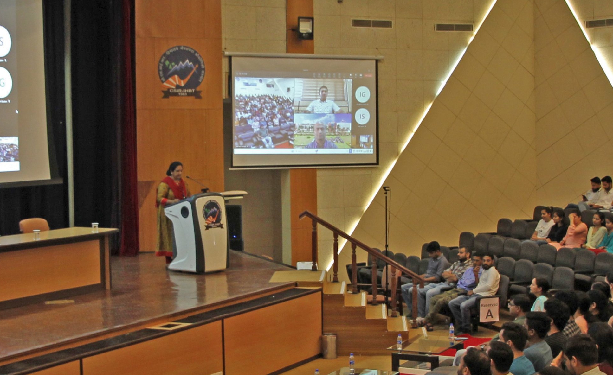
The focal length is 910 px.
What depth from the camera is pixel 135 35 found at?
11202mm

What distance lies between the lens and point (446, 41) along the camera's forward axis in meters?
13.3

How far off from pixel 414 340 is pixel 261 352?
1.40 meters

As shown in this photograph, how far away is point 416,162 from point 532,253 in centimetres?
313

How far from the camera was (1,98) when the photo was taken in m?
8.35

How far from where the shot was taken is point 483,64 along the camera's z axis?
13.5m

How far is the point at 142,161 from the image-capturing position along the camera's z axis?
11254 mm

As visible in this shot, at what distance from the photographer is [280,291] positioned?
27.7 ft

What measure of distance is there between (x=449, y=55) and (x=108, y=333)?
8287 mm

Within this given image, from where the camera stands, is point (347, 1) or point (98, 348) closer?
point (98, 348)

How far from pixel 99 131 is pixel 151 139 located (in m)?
0.70

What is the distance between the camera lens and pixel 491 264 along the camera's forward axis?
9.41m

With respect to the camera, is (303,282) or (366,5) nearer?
(303,282)

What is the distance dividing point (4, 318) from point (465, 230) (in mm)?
8152

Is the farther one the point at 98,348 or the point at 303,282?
the point at 303,282

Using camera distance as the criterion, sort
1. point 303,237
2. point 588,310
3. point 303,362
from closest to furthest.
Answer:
point 588,310
point 303,362
point 303,237

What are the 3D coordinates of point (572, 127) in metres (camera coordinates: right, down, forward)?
(3.97, -0.89, 13.52)

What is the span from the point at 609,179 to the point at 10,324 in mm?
8453

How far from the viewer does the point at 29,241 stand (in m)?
7.33

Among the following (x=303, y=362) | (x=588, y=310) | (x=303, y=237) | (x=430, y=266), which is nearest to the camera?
(x=588, y=310)

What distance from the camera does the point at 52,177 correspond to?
926 cm

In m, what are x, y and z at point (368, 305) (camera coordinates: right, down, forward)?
(0.62, 1.19, 9.06)

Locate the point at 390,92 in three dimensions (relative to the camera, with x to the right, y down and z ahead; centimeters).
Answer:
(120, -135, 1299)
